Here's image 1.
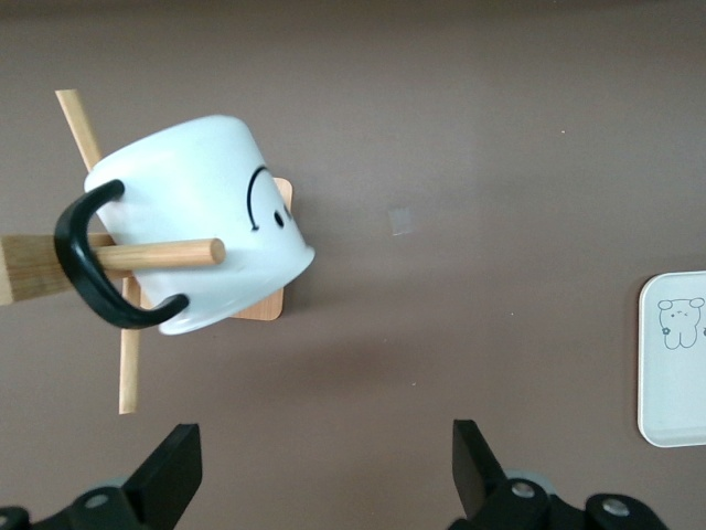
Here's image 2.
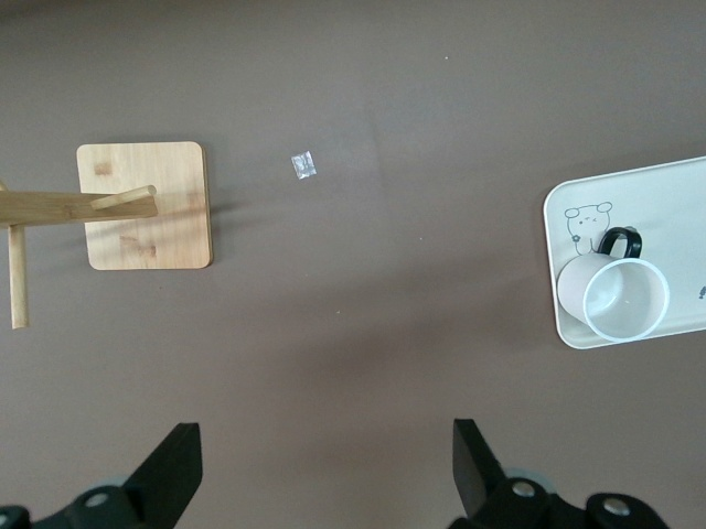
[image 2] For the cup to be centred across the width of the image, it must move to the left.
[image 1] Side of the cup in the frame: left.
